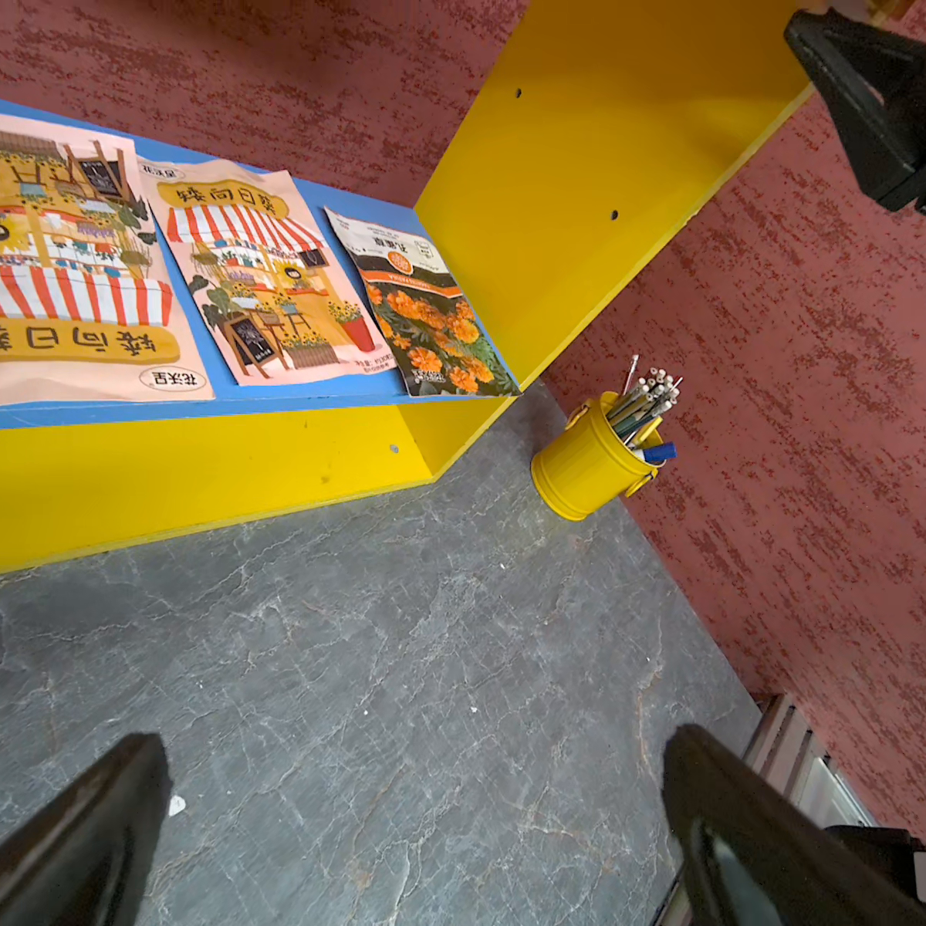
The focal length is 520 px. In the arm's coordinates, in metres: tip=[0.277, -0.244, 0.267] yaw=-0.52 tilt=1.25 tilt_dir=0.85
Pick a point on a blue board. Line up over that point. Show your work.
Blue board: pixel (61, 413)
Where the gripper would land: (151, 879)
Error right in the picture ≈ -0.102 m
Error up in the picture ≈ 0.133 m
Picture right, in the arm's axes = (cos(yaw), sin(yaw)) = (cos(-0.52), sin(-0.52)) = (0.868, -0.497)
Picture up, in the arm's axes = (-sin(yaw), cos(yaw)) = (0.497, 0.868)
Move = error right × picture right + error up × picture up = -0.102 × (0.868, -0.497) + 0.133 × (0.497, 0.868) = (-0.022, 0.166) m
New position = tip + move = (0.277, -0.244) + (-0.022, 0.166) = (0.255, -0.078) m
Distance to move = √((-0.022)² + 0.166²) = 0.167 m
Lined up to begin with (within 0.02 m)? 0.167 ≥ 0.02, so no
